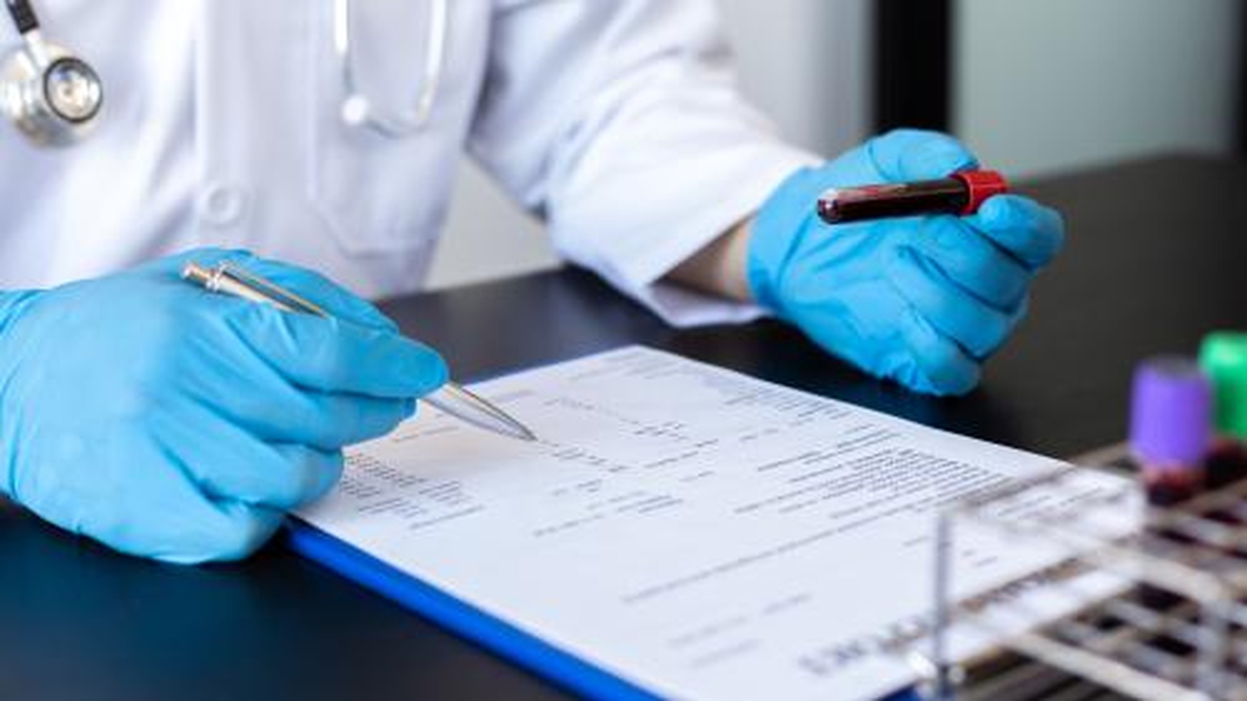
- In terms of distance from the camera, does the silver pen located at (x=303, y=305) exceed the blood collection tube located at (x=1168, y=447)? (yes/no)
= Yes
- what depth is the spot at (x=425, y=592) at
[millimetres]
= 764
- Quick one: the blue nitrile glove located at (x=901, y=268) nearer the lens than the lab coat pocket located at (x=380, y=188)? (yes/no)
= Yes
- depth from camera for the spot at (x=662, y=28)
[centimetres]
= 125.3
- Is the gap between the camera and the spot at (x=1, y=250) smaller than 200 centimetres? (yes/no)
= Yes
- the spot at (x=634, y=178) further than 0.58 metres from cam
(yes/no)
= Yes
